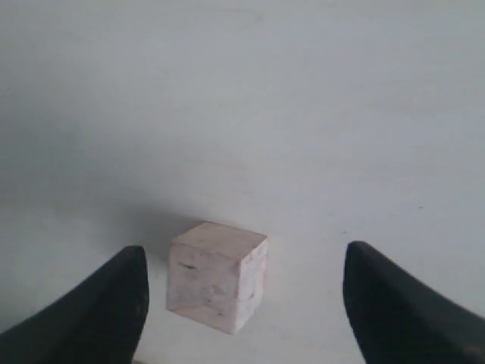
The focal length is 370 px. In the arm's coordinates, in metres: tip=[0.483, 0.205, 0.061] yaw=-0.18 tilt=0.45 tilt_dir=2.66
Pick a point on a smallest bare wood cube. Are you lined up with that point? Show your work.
Smallest bare wood cube: pixel (217, 261)
Where the gripper would land: (307, 202)
Offset right in the image: about -0.032 m
Offset up in the image: about -0.022 m
Image right, in the arm's axes = (cos(yaw), sin(yaw)) = (cos(-0.18), sin(-0.18)) = (0.984, -0.179)
Image up, in the arm's axes = (-sin(yaw), cos(yaw)) = (0.179, 0.984)
Move = offset right * image right + offset up * image up = -0.032 * (0.984, -0.179) + (-0.022) * (0.179, 0.984) = (-0.035, -0.016) m
Target = tip + move = (0.483, 0.205) + (-0.035, -0.016) = (0.448, 0.189) m
Length of the move = sqrt((-0.035)^2 + (-0.016)^2) = 0.038 m
Lined up (within 0.02 m)? 0.038 >= 0.02, so no
